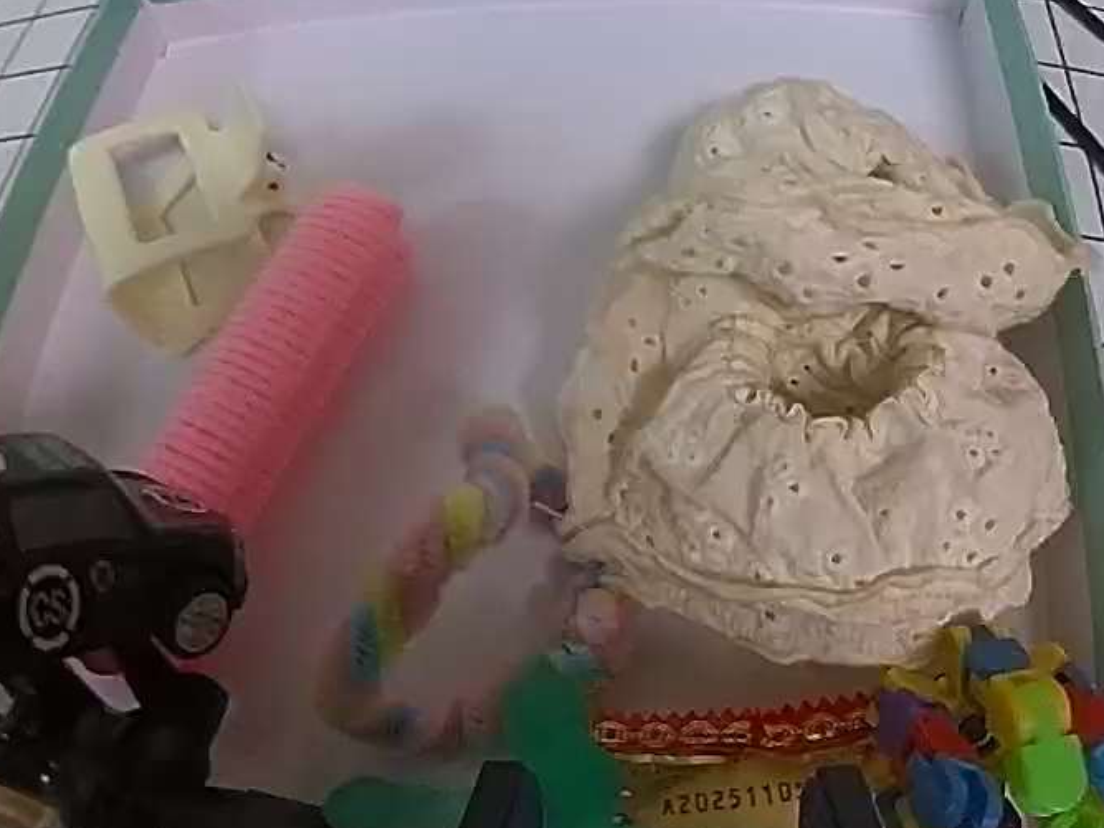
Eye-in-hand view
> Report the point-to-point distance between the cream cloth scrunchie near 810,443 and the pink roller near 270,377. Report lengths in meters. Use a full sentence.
The real-world distance between the cream cloth scrunchie near 810,443 and the pink roller near 270,377 is approximately 0.100 metres.
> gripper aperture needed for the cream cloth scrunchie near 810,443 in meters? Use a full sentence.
In reality, the cream cloth scrunchie near 810,443 is 0.085 metres wide.
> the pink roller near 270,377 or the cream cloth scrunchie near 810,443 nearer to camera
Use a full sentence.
When the pink roller near 270,377 and the cream cloth scrunchie near 810,443 are compared by distance to the camera, the closer is the cream cloth scrunchie.
